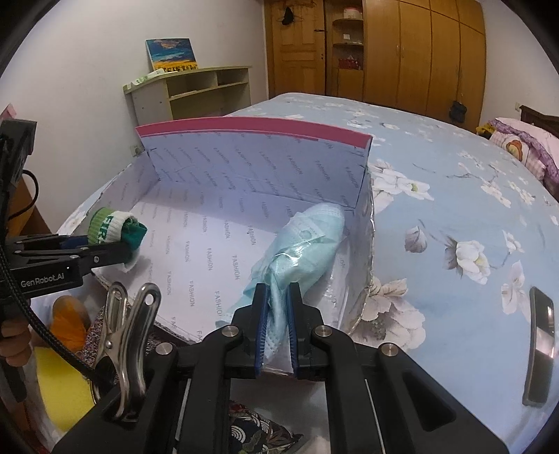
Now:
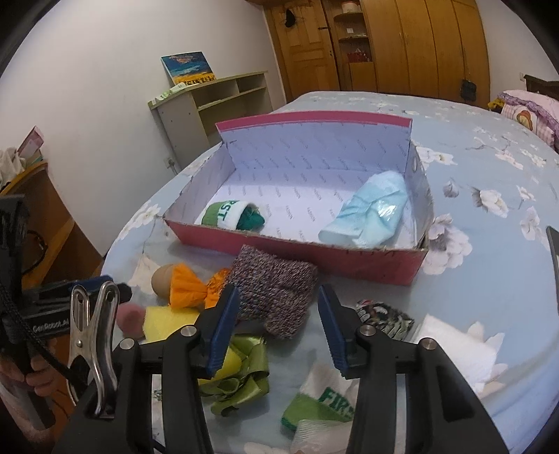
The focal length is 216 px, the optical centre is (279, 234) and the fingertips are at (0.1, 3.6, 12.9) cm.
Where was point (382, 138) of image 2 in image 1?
[326, 160]
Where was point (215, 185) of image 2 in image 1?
[130, 200]
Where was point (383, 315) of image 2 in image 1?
[236, 443]
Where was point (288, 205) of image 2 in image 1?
[188, 241]
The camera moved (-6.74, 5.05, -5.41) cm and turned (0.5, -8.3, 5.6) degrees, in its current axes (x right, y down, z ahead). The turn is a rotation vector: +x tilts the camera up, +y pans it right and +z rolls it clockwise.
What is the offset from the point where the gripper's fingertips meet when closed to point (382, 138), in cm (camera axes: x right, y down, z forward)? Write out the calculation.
Same point in image 1: (326, 160)
Lens distortion: too large to triangulate
Estimated depth ≈ 22.0 cm
Right of the camera ≈ 12.4 cm
Down from the camera ≈ -11.6 cm
Offset = (right, down, depth) - fingertips = (12.4, -11.6, 22.0) - (0.1, 3.6, 12.9) = (12.3, -15.2, 9.1) cm
Is that point where the fingertips would close? no
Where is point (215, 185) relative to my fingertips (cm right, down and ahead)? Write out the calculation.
Same point in image 1: (130, 200)
Lens distortion: too large to triangulate
Estimated depth ≈ 31.7 cm
Right of the camera ≈ -10.0 cm
Down from the camera ≈ -7.6 cm
Offset = (right, down, depth) - fingertips = (-10.0, -7.6, 31.7) - (0.1, 3.6, 12.9) = (-10.1, -11.2, 18.8) cm
Is that point where the fingertips would close? no
